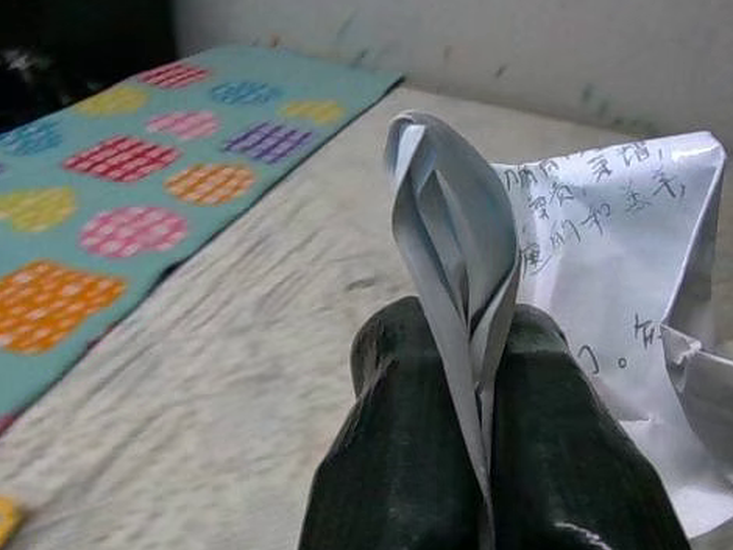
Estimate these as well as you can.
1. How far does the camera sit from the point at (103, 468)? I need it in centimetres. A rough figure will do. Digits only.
52
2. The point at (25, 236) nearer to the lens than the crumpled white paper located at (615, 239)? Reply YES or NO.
NO
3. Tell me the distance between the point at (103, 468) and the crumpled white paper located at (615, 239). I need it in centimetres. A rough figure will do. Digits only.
51
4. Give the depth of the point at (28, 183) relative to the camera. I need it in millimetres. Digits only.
891
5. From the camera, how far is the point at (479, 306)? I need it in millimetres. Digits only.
74
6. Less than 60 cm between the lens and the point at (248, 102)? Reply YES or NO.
NO
